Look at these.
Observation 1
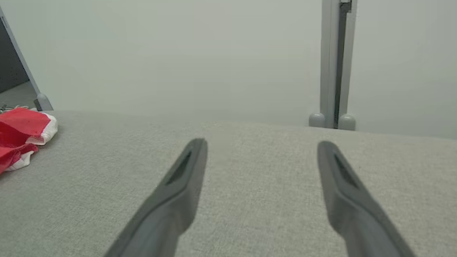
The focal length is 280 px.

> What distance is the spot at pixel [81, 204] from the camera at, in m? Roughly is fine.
Roughly 0.29 m.
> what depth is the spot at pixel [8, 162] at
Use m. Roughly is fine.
Roughly 0.37 m.
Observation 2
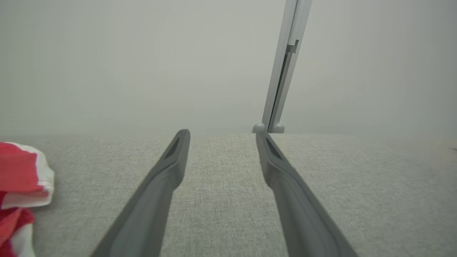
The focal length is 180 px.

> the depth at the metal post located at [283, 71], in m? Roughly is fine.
Roughly 0.53 m.
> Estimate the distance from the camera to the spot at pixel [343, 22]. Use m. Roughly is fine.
Roughly 0.47 m.
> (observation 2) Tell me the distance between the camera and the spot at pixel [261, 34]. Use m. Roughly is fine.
Roughly 0.46 m.
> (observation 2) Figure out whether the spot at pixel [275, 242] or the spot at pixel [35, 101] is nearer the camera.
The spot at pixel [275, 242].
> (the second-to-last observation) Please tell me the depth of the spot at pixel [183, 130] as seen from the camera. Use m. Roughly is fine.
Roughly 0.42 m.
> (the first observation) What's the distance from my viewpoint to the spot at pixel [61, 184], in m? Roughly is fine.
Roughly 0.33 m.
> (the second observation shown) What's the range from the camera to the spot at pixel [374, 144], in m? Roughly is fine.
Roughly 0.27 m.
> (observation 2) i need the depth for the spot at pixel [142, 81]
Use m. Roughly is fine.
Roughly 0.48 m.
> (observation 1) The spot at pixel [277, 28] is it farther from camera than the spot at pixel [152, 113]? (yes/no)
No.
